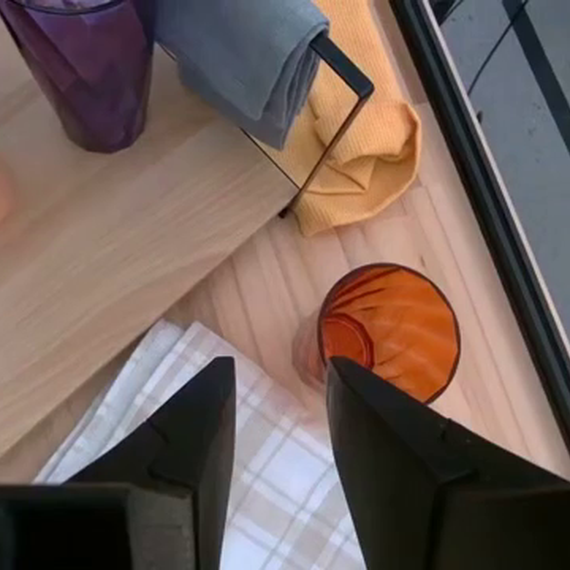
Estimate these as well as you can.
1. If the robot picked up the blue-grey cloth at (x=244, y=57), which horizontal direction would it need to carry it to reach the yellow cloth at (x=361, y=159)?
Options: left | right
right
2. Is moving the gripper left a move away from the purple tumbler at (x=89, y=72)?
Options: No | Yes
No
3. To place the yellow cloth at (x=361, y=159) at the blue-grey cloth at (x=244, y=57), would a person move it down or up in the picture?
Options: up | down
up
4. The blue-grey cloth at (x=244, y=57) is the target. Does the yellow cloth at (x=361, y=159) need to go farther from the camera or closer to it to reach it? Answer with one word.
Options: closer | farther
closer
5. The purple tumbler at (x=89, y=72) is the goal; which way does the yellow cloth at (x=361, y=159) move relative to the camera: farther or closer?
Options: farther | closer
closer
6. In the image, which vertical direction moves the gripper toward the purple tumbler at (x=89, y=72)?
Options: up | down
up
